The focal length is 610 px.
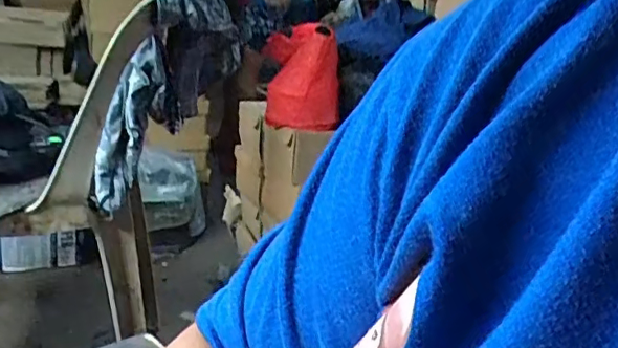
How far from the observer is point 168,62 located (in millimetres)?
1071

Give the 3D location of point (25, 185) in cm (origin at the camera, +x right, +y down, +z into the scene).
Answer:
(-45.8, 1.8, 98.4)

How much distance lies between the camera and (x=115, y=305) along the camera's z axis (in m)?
1.10

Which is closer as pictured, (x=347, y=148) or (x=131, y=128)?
(x=347, y=148)

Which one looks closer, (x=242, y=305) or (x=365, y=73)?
(x=242, y=305)

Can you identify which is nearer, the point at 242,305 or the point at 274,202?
the point at 242,305

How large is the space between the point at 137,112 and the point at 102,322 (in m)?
0.53

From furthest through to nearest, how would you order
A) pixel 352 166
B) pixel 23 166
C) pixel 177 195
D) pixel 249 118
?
pixel 177 195 > pixel 249 118 > pixel 23 166 > pixel 352 166

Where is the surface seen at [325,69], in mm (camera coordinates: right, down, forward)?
(30, -191, 1112)

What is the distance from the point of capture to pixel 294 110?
1.11m

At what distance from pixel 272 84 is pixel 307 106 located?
99 millimetres

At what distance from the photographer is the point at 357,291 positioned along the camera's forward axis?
225 millimetres

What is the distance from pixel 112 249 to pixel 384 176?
918mm

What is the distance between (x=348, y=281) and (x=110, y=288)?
97.6cm

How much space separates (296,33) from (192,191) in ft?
2.63

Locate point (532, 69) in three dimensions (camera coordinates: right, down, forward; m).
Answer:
(0.067, -0.031, 0.181)

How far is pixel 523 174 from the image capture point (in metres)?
0.17

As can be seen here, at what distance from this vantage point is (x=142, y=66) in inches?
38.62

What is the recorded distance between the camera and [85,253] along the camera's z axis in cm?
155.8

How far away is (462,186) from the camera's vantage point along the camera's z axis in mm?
169

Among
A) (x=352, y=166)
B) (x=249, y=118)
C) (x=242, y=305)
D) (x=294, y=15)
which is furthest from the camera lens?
(x=294, y=15)

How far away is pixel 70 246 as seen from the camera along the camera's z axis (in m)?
1.51

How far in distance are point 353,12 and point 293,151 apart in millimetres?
1541
